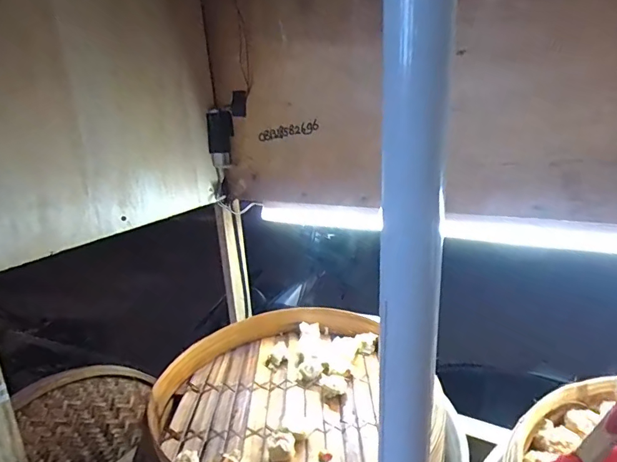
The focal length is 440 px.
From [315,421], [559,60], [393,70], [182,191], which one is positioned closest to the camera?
[393,70]

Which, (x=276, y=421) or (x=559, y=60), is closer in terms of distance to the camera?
(x=559, y=60)

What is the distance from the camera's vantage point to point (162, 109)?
0.695 metres

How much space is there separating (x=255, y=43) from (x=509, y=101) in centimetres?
40.1

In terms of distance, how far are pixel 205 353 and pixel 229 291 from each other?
19.8cm

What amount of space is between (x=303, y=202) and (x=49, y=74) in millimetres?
407

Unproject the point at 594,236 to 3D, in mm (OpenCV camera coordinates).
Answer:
(355, 7, 547)

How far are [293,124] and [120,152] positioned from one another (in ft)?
0.882

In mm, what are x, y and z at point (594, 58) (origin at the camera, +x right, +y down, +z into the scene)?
(317, -191, 489)

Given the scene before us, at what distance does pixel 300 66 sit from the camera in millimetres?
702

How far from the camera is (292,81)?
0.711 meters

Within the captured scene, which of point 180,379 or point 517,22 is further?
point 180,379

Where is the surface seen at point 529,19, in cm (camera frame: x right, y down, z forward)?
(25.3, -24.2, 50.4)

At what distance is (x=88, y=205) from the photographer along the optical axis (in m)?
0.620

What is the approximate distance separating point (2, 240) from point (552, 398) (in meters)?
0.674

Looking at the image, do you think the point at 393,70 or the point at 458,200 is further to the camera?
the point at 458,200

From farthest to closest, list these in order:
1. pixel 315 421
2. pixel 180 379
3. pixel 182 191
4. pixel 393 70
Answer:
pixel 182 191 → pixel 180 379 → pixel 315 421 → pixel 393 70

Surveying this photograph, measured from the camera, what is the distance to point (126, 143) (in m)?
0.645

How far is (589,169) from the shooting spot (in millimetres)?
529

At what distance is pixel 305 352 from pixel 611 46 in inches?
22.35

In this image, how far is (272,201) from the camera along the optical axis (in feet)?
2.621

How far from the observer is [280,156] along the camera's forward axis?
76.0 centimetres

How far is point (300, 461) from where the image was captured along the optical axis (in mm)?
528
